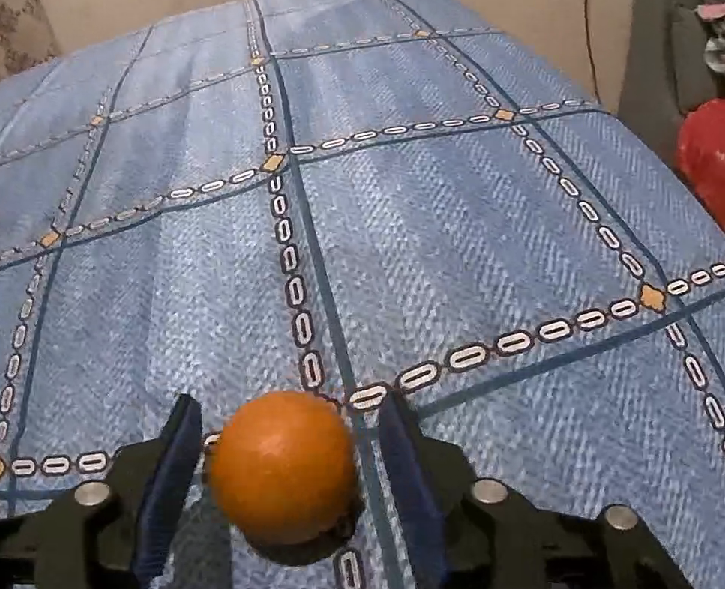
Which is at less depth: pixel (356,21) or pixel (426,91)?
pixel (426,91)
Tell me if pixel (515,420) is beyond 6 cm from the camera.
yep
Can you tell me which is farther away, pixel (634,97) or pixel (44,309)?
pixel (634,97)
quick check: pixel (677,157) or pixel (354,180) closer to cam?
pixel (354,180)
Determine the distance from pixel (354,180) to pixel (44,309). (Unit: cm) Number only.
15.1
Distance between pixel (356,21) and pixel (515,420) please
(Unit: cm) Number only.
33.3
